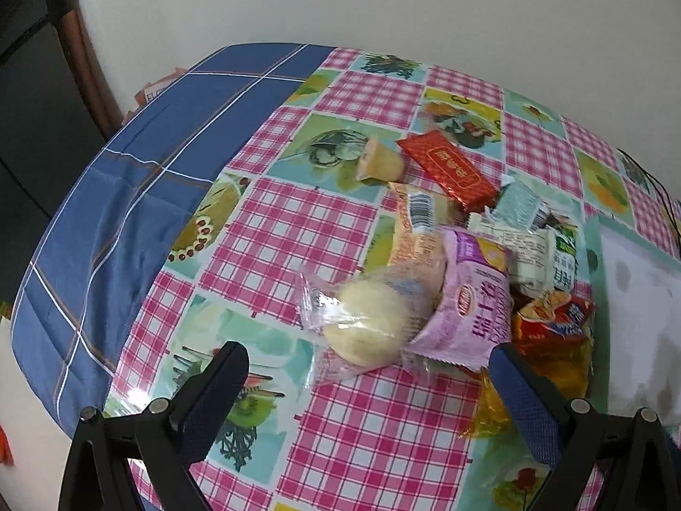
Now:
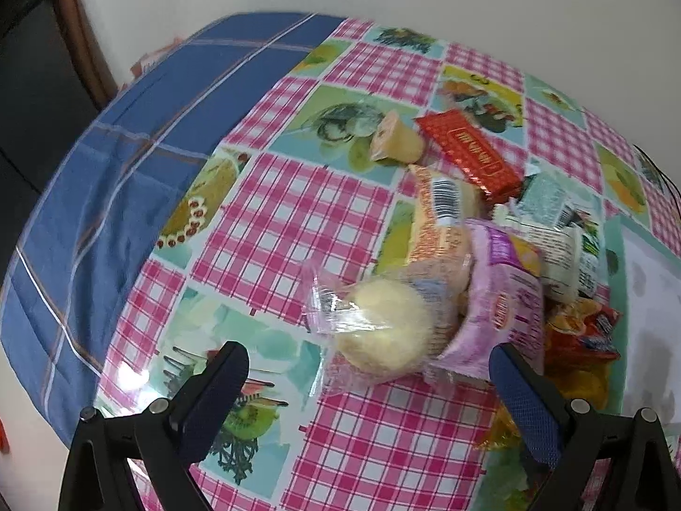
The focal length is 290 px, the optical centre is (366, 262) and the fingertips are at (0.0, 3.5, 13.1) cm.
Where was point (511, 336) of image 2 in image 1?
[476, 323]
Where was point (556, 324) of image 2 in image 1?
[525, 314]
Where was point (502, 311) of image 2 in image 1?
[465, 300]
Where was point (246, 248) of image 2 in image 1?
[247, 260]
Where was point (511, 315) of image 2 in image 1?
[474, 303]
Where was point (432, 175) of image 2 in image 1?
[409, 190]
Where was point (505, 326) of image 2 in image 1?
[469, 313]
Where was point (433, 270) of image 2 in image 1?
[409, 272]
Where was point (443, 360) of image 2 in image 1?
[415, 345]
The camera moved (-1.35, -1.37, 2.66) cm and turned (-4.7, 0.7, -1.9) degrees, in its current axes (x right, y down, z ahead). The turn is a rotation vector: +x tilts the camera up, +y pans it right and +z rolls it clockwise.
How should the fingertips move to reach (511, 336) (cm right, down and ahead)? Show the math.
In image 1: (476, 323)
Lens distortion: too large to triangulate
Estimated depth ≈ 12.6 cm
Right of the camera ≈ 7.1 cm
Down from the camera ≈ 3.6 cm
From the fingertips = (right, down, depth) − fingertips = (7.1, 3.6, 12.6) − (0.0, 3.5, 13.1) = (7.1, 0.1, -0.5) cm
Between the fingers? no
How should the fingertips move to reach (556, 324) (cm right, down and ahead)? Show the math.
In image 1: (525, 314)
Lens distortion: too large to triangulate
Estimated depth ≈ 14.5 cm
Right of the camera ≈ 11.5 cm
Down from the camera ≈ 3.8 cm
From the fingertips = (right, down, depth) − fingertips = (11.5, 3.8, 14.5) − (0.0, 3.5, 13.1) = (11.5, 0.3, 1.4) cm
Between the fingers? no
